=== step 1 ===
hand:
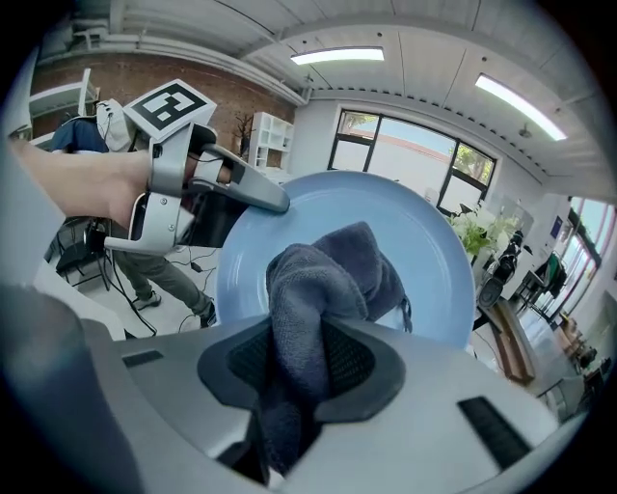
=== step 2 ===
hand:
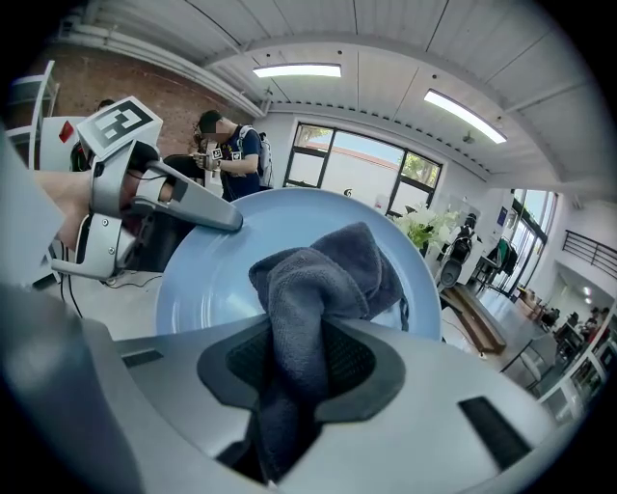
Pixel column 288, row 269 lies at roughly 0.1 meters from the camera.
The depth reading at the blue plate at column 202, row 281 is 0.1 meters.
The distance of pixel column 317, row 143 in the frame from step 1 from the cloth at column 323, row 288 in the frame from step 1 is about 3.8 meters.
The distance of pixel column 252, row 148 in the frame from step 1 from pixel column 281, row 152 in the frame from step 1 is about 0.9 meters.
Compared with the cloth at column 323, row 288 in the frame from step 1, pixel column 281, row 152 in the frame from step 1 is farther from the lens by 3.1 meters.
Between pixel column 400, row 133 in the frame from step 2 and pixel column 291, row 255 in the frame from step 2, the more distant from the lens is pixel column 400, row 133 in the frame from step 2.
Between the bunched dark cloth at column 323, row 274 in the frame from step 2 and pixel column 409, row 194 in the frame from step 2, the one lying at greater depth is pixel column 409, row 194 in the frame from step 2.
